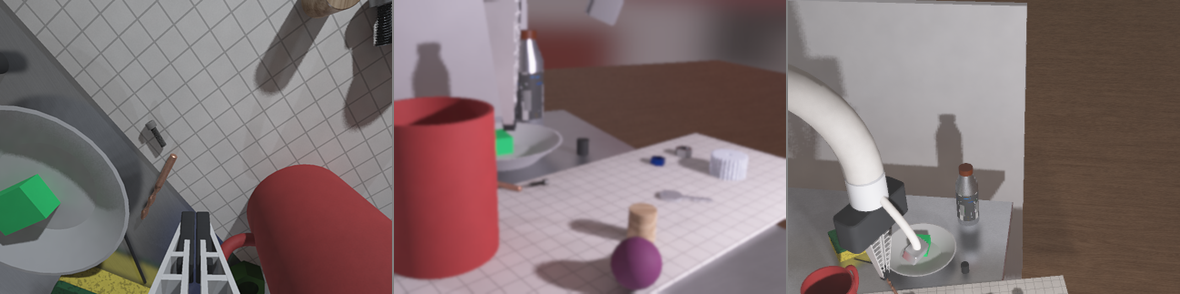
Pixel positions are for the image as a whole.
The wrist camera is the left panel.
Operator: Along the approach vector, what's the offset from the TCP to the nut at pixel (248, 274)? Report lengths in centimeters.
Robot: around 5.5 centimeters
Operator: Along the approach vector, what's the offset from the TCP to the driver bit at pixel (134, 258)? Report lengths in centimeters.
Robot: around 7.0 centimeters
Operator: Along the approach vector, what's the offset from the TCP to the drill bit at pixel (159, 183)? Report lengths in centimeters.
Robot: around 6.6 centimeters
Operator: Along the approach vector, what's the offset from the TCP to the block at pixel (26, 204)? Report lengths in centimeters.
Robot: around 4.9 centimeters
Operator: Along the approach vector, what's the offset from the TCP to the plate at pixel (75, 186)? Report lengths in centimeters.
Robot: around 7.1 centimeters
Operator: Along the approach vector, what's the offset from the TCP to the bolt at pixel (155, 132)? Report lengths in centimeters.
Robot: around 6.7 centimeters
